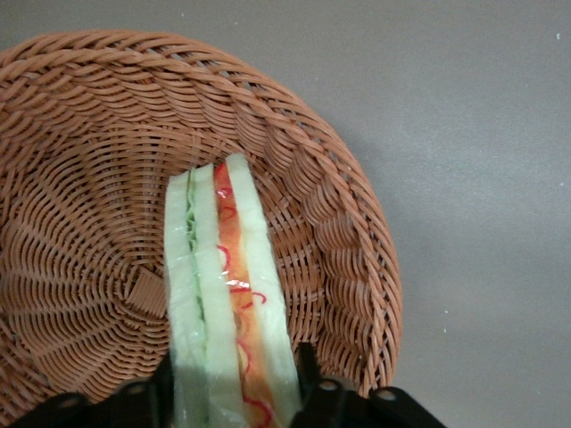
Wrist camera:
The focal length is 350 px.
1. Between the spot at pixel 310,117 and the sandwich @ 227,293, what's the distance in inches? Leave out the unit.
3.5
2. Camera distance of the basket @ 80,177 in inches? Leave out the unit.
8.4
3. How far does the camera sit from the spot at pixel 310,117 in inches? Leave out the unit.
6.4
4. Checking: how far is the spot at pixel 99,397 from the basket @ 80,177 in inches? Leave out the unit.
5.9
